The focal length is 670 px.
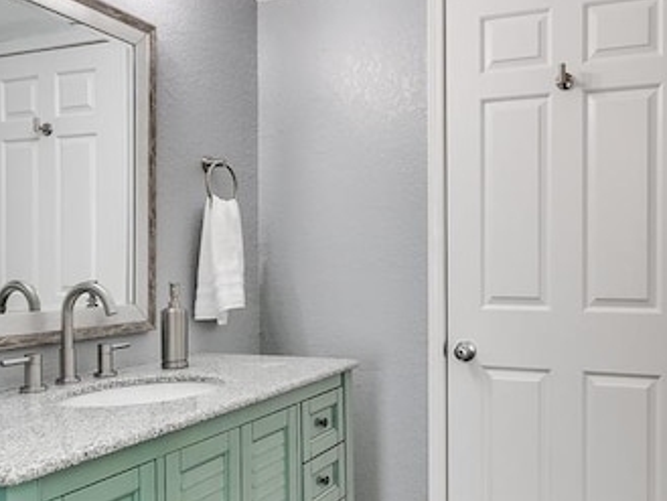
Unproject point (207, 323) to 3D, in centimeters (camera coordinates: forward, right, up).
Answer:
(223, -39, -24)

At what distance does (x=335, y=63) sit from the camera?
7.69 feet

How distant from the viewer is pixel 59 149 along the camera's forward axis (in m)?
1.77

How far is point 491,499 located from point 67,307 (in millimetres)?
1387

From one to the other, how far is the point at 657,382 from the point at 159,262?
1.51 metres

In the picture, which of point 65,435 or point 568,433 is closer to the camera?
point 65,435

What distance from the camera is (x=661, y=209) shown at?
1.86 metres

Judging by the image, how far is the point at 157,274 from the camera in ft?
6.73

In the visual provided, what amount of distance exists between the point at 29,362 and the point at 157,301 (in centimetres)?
50

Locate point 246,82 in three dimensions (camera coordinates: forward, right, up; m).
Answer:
(2.42, -0.30, 0.59)

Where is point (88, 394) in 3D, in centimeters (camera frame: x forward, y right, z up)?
(167, -57, -34)

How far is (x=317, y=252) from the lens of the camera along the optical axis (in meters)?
2.38

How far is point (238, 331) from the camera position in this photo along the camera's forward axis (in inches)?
93.1

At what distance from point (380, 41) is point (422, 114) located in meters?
0.30

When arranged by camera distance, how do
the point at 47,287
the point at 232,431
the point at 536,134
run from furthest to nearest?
the point at 536,134 > the point at 47,287 > the point at 232,431

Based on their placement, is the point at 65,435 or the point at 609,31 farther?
the point at 609,31

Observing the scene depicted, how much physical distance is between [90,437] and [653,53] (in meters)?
1.76

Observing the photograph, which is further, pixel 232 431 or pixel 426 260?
pixel 426 260

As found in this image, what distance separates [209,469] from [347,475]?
2.18 ft

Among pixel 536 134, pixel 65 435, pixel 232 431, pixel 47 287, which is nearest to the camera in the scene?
pixel 65 435

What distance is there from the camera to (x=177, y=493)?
1312 mm

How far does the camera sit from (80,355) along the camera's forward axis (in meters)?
1.83

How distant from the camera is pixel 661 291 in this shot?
187cm
